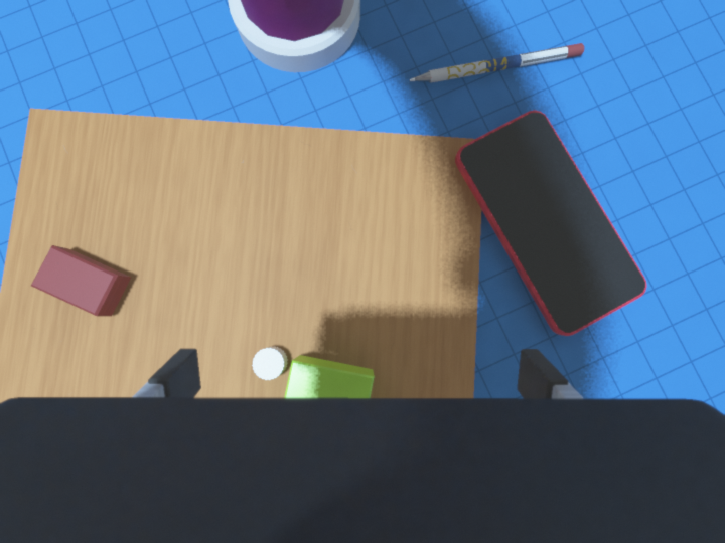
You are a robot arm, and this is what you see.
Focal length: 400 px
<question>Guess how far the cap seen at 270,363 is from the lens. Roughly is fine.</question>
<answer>approx. 25 cm</answer>
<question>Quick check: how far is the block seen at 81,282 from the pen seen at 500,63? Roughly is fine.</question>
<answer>approx. 31 cm</answer>
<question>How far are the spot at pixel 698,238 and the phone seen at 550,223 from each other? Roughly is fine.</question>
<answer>approx. 11 cm</answer>
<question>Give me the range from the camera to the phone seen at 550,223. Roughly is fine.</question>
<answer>approx. 27 cm</answer>
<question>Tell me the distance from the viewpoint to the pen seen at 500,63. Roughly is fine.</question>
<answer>approx. 28 cm</answer>
